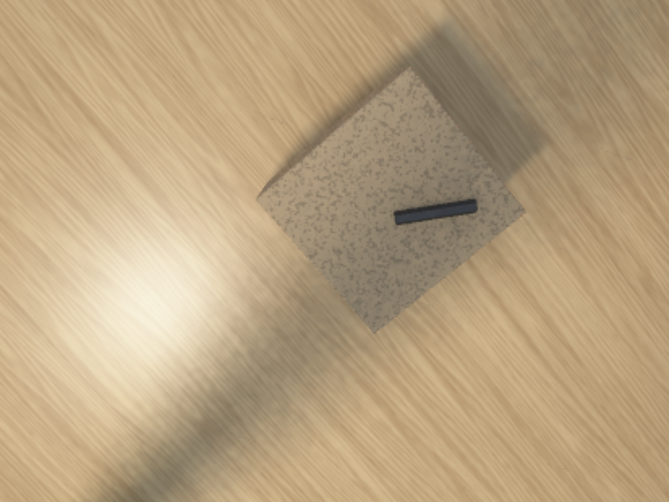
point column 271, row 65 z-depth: 49 cm
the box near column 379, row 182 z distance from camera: 42 cm
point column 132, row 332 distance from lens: 53 cm
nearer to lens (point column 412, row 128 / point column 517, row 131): point column 412, row 128
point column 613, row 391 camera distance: 54 cm
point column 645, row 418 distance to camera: 55 cm
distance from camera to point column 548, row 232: 52 cm
